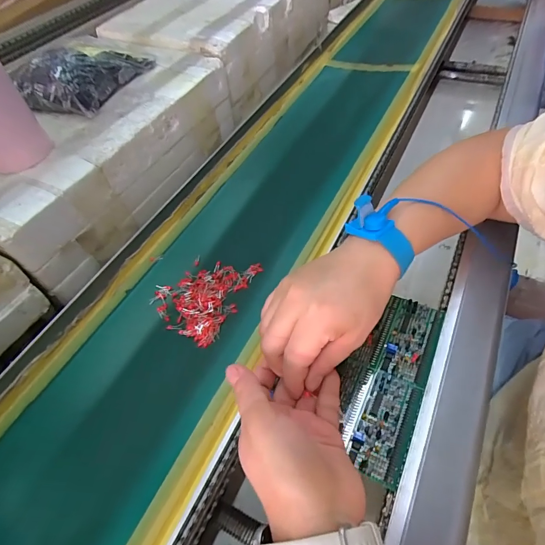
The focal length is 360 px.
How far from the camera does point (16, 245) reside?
0.406 m

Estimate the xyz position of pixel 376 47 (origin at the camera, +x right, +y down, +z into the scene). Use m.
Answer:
(0.201, -0.436, 0.707)

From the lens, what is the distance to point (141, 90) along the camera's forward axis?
22.34 inches

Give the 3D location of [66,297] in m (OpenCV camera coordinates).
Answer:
(-0.267, 0.033, 0.479)

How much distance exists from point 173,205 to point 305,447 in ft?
1.125

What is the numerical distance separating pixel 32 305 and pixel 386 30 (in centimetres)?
79.7

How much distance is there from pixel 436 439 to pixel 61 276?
45.5 centimetres

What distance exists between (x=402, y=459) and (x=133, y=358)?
0.250 metres

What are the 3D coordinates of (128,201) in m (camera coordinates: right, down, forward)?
(-0.204, -0.101, 0.523)

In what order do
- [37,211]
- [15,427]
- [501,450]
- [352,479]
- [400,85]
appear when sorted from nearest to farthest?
1. [352,479]
2. [15,427]
3. [501,450]
4. [37,211]
5. [400,85]

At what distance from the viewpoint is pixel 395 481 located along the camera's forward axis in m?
0.268

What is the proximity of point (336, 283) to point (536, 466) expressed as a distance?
0.613 ft

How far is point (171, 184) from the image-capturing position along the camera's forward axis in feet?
1.935

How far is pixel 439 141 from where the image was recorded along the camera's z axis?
0.794m

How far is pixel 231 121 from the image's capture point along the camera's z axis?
702 millimetres

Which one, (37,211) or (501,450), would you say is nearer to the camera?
(501,450)

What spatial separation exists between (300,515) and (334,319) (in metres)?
0.110

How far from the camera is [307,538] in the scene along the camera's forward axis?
0.179 meters

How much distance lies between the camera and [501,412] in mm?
404

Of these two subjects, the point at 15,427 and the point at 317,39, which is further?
the point at 317,39

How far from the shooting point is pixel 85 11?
1044 mm

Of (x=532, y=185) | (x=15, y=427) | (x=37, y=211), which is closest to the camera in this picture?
(x=532, y=185)

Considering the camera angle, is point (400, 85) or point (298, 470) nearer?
point (298, 470)
